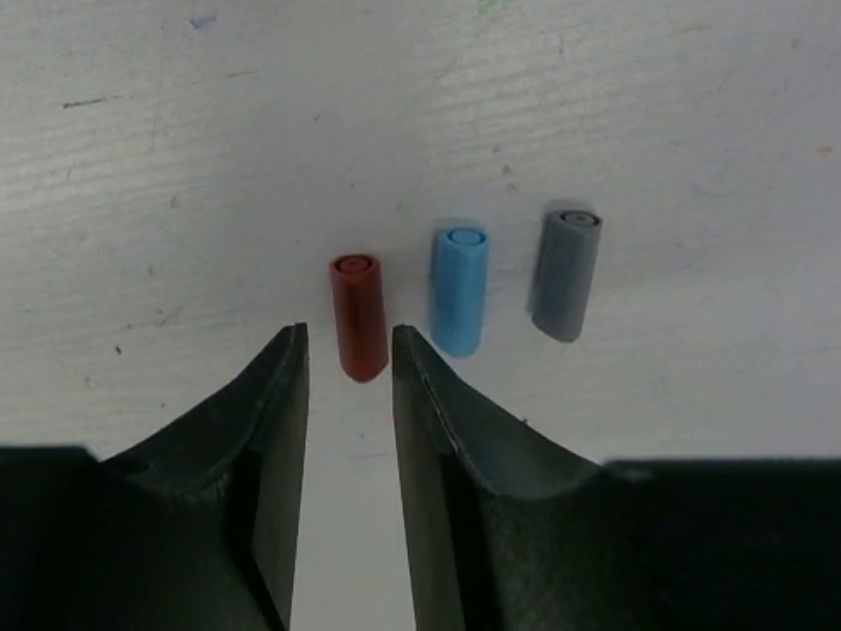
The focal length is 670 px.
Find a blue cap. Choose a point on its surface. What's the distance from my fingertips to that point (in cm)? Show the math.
Where the fingertips would meet: pixel (348, 313), depth ~ 14.9 cm
Blue cap: pixel (459, 287), depth ~ 15.9 cm
Ahead = object depth - fingertip depth = 15.9 - 14.9 = 1.0 cm
Right of the fingertips ~ 2.6 cm
Down from the fingertips ~ -0.5 cm
Total distance = sqrt(ahead**2 + right**2 + down**2) = sqrt(1.0**2 + 2.6**2 + (-0.5)**2) = 2.8 cm
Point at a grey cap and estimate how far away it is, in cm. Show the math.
Pixel: (567, 270)
Edges: (552, 336), (575, 209)
Size in pixels = sqrt((575 - 552)**2 + (336 - 209)**2) = 129 px
Physical size ~ 3.2 cm
Depth = focal length * physical size / size in pixels = 670 * 3.2 / 129 = 16.6 cm
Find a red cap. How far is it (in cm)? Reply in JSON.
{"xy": [357, 307], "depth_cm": 16.2}
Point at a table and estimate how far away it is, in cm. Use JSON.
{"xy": [52, 17], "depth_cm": 14.0}
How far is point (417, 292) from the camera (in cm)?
16.9
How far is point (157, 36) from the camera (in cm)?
14.2
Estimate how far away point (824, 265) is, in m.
0.167
